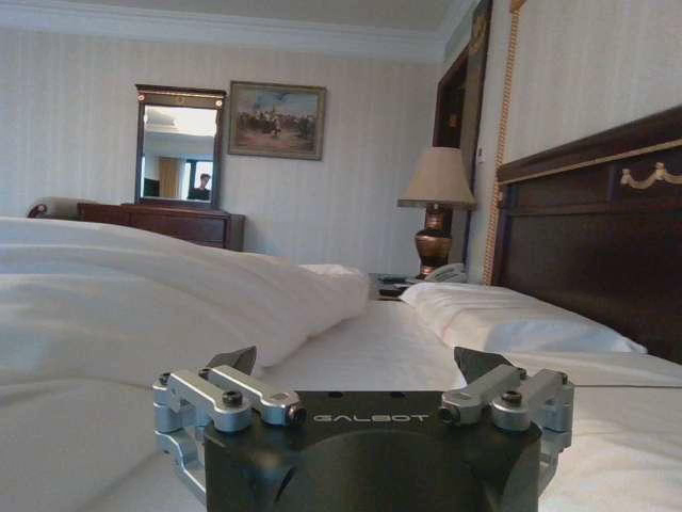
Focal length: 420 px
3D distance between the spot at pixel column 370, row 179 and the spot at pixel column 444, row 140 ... 0.69 m
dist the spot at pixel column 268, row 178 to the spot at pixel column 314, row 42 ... 1.20 m
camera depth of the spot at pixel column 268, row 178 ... 3.57 m
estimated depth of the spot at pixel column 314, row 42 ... 3.47 m
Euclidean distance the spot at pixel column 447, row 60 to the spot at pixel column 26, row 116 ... 3.54 m
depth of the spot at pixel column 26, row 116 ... 3.51 m
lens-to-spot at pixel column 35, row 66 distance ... 3.47 m
